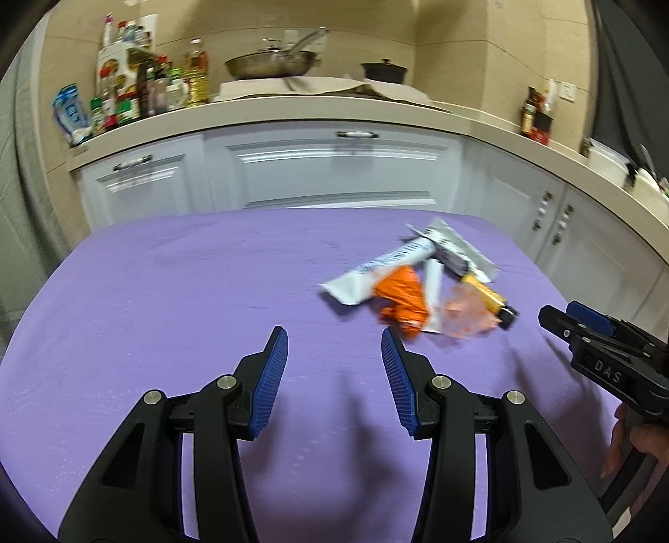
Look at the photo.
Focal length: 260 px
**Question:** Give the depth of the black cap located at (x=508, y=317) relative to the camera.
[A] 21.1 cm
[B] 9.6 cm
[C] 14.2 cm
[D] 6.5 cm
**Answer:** A

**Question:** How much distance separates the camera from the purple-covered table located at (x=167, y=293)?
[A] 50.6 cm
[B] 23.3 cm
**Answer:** B

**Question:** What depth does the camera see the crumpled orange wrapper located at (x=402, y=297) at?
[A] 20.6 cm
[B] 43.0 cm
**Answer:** A

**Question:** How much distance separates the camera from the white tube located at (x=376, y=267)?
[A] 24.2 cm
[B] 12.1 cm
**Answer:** A

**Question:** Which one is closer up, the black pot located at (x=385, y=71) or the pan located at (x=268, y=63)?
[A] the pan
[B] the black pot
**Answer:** A

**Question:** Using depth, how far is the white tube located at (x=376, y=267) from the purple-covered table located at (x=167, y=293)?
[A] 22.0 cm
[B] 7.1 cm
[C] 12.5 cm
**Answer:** A

